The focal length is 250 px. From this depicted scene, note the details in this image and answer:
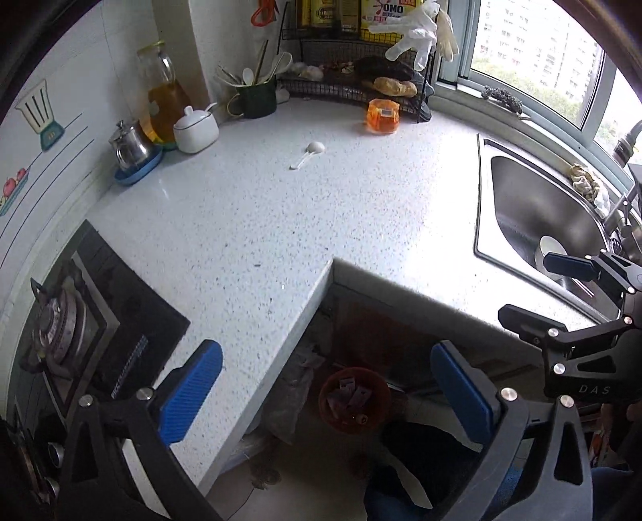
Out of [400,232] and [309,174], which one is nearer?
[400,232]

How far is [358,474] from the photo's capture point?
2.267 ft

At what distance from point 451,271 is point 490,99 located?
1.778 feet

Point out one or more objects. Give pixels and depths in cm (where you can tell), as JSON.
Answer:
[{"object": "white spoon", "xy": [307, 154], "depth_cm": 37.2}, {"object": "orange packet", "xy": [383, 116], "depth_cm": 38.1}, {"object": "white speckled countertop", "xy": [281, 225], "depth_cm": 29.2}, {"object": "gas stove", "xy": [60, 321]}, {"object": "red bin", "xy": [353, 401], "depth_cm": 79.4}]

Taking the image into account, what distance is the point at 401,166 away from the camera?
1.159 feet

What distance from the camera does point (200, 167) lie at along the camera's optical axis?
37.5cm

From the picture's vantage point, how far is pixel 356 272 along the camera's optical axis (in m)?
0.262

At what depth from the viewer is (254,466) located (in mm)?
708

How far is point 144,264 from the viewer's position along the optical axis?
0.268 metres

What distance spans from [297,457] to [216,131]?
1064 millimetres

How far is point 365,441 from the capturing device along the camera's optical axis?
765 mm

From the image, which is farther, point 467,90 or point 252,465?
point 252,465

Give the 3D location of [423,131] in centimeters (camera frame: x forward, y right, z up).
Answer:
(42.7, 20.8, 28.9)

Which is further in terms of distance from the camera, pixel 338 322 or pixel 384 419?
pixel 384 419

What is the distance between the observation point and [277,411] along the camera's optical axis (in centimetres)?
70.6

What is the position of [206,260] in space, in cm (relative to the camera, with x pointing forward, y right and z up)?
(26.8, -14.0, 1.1)

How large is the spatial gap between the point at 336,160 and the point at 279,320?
0.265m

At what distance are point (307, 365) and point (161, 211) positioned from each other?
0.622 metres
